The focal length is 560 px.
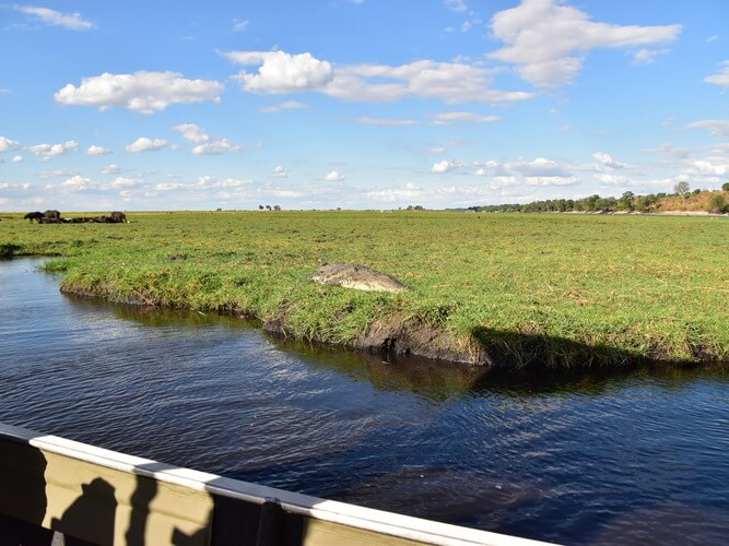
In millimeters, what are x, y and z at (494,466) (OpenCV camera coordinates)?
(1645, 2454, 7046)

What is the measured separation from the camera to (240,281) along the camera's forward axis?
17645mm

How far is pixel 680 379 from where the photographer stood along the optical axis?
1052 centimetres

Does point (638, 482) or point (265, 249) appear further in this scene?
point (265, 249)

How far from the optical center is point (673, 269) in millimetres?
21239

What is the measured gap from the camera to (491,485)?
658 centimetres

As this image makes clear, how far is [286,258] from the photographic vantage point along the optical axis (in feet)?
81.8

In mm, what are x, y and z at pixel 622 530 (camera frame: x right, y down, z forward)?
(2650, 2645, 5717)

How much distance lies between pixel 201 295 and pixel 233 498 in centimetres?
1393

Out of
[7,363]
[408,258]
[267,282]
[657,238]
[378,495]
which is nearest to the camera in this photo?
[378,495]

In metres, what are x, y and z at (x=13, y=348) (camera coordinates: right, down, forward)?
(-7.79, 1.69, 12.42)

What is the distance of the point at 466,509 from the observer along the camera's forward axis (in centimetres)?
607

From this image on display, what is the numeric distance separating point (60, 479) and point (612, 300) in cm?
1351

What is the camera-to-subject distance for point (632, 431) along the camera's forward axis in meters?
8.18

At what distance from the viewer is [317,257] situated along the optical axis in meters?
25.8

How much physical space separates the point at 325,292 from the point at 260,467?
8.28 m

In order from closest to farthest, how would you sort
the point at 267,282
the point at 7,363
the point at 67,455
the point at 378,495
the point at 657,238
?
the point at 67,455 < the point at 378,495 < the point at 7,363 < the point at 267,282 < the point at 657,238

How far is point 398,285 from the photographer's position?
15722mm

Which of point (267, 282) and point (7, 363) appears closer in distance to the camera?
point (7, 363)

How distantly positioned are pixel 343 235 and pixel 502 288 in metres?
27.2

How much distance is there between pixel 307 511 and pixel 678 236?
44.7 m

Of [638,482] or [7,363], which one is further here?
[7,363]

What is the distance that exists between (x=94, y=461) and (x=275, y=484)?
2.65 metres
